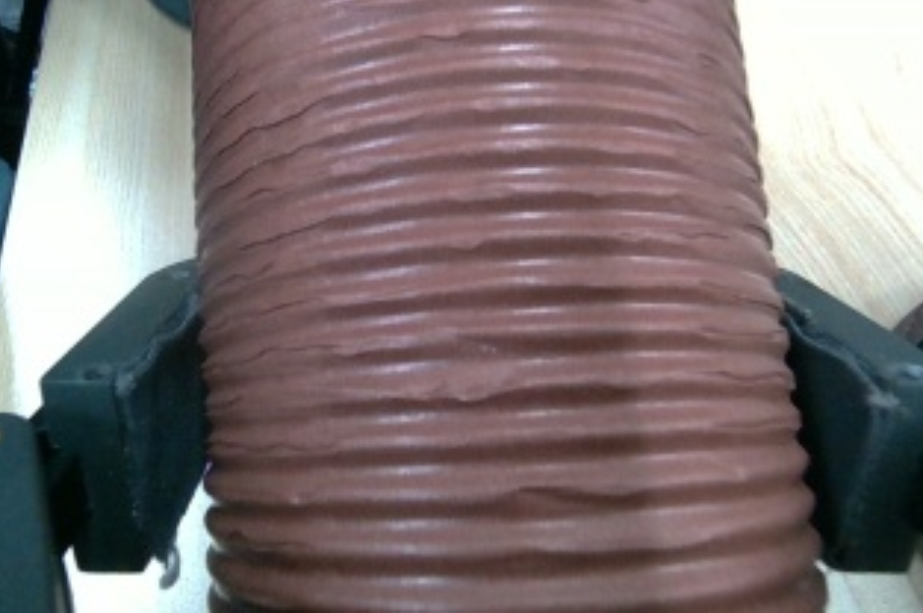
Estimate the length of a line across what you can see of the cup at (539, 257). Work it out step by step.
True size ≈ 6.4 cm
Edges: (201, 266), (767, 252)
Size in pixels = √((767 - 201)² + (266 - 252)²) = 566 px
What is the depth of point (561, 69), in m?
0.061
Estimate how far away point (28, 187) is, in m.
0.252
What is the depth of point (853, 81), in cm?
24.1
